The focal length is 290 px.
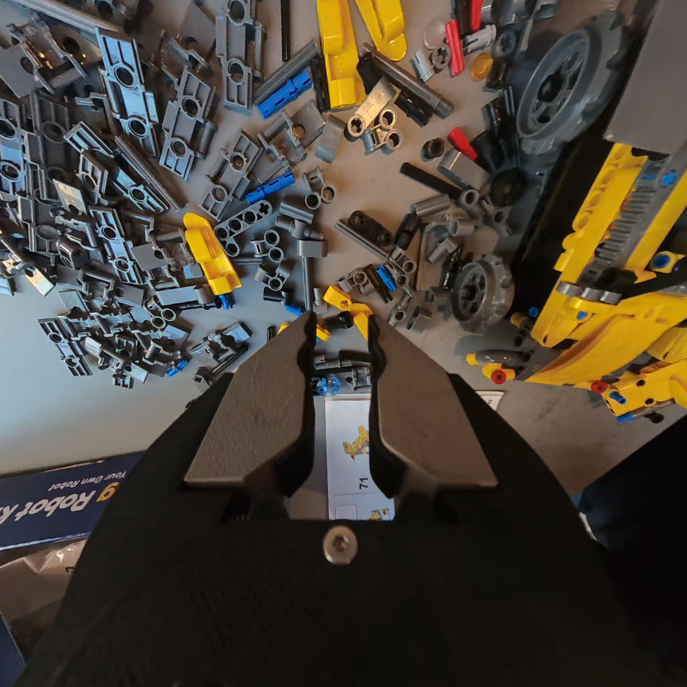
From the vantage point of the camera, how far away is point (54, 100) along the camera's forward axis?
10.9 cm

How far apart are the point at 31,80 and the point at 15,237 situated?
0.07m

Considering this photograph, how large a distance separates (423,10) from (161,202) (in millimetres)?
132

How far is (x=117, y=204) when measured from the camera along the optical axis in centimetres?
12.9

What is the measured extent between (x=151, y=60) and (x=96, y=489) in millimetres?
237

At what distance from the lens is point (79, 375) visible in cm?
17.2

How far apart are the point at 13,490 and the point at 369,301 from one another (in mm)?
277

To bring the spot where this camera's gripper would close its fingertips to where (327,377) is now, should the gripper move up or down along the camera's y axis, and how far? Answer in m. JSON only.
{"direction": "down", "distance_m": 0.037}

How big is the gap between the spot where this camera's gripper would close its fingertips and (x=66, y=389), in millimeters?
187

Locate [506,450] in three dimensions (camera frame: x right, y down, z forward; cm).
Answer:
(4.0, 2.6, 7.0)

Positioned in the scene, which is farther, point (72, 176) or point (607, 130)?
point (72, 176)

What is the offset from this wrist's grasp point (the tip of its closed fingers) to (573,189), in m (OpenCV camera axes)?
(0.096, -0.049, -0.032)

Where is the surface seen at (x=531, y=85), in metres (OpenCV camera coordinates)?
(0.075, -0.103, 0.115)

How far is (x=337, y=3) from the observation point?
0.10m

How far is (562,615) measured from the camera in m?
0.04

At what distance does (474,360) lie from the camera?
0.17 meters

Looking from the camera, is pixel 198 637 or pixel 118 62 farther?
pixel 118 62

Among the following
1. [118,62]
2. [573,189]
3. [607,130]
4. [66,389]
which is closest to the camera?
[607,130]

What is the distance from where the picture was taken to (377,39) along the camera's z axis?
11.2 cm

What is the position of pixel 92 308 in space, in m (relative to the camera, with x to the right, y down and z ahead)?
(-0.138, -0.019, 0.158)

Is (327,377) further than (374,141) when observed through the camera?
Yes

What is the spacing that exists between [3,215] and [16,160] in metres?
0.03

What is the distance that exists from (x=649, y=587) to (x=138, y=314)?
1.547 feet

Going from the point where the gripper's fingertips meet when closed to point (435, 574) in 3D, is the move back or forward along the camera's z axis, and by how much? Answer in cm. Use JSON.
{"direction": "back", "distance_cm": 10.6}

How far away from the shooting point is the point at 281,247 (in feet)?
0.49

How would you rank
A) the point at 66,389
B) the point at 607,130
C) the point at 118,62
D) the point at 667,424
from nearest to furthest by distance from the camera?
1. the point at 607,130
2. the point at 118,62
3. the point at 66,389
4. the point at 667,424

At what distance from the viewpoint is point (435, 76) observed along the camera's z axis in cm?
11.9
